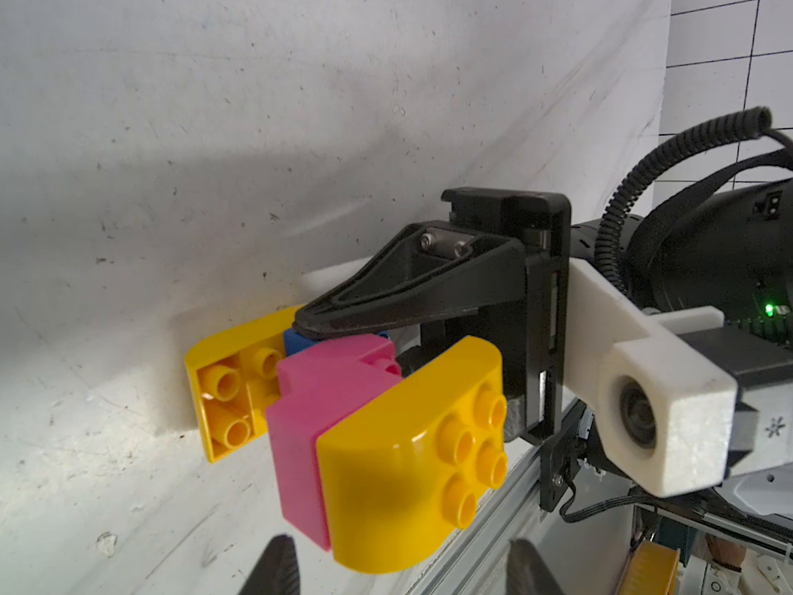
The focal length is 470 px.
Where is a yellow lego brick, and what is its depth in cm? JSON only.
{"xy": [412, 458], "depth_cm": 10.0}
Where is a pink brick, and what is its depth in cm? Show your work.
Position in the image: (343, 371)
Endpoints: (282, 508), (354, 336)
Size in pixels = √((354 − 282)² + (508 − 336)²) = 186 px
Real size ≈ 5.2 cm
Depth = focal length × real size ÷ size in pixels = 470 × 5.2 ÷ 186 = 13.1 cm
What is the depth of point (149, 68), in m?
0.134
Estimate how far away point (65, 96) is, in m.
0.119
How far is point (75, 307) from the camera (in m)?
0.128
